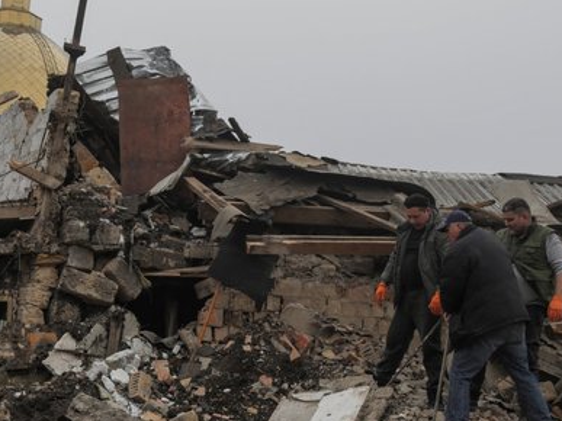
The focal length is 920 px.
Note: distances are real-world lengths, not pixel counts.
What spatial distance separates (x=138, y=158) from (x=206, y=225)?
4.92 feet

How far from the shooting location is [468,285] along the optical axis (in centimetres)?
603

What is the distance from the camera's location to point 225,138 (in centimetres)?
1126

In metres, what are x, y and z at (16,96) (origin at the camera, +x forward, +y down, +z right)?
(13.14, -1.63, -3.78)

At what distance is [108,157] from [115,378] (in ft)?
13.5

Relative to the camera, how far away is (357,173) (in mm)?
10413

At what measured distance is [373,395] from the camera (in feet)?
23.4

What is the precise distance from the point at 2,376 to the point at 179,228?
2462 millimetres

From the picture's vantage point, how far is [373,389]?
286 inches

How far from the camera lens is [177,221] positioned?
1023cm

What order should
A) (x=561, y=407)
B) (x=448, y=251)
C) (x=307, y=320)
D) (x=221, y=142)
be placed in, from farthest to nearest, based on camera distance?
(x=221, y=142) → (x=307, y=320) → (x=561, y=407) → (x=448, y=251)

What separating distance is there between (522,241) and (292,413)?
7.51 ft

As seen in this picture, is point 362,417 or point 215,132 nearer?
point 362,417

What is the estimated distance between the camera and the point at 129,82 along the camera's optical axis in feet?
37.3

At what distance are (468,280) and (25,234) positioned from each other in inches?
208

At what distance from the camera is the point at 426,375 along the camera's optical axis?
25.3 feet

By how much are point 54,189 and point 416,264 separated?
14.7 feet

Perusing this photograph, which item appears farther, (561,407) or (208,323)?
(208,323)

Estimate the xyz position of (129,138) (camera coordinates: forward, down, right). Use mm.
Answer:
(11152, -871, -1830)

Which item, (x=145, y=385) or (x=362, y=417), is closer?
(x=362, y=417)

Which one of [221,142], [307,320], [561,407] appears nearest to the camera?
[561,407]

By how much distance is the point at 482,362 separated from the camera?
19.8ft

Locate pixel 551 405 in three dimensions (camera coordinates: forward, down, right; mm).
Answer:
(7287, 1535, 2122)
